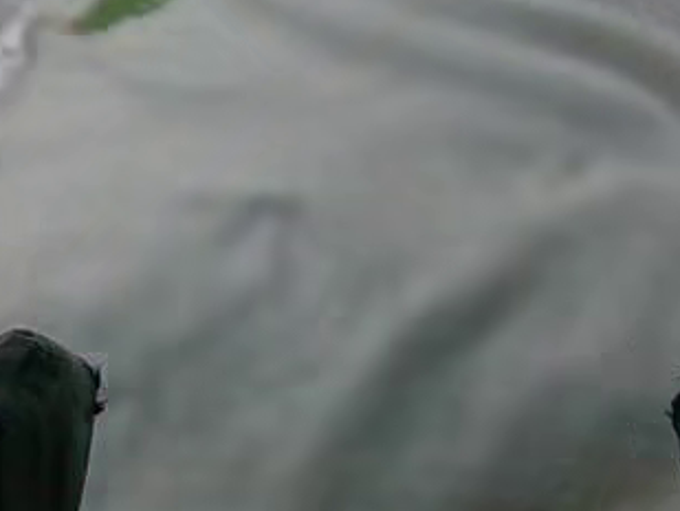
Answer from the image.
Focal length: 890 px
Give me the depth of pixel [678, 38]. I need it in centimetres. No need to be exact. Tell me briefly.
Answer: Roughly 25 cm from the viewpoint.
Distance from camera: which is greater, pixel [245, 31] or pixel [185, 430]? Answer in a sentence.
Answer: Pixel [245, 31], it's more distant.
How far into the scene is pixel [533, 452], counting from the camera in centimetres? No need to be exact. Tell me briefly.
Answer: Around 20 cm.
does pixel [60, 249] sit further than 40 cm away from the lens
True or false?
Answer: False
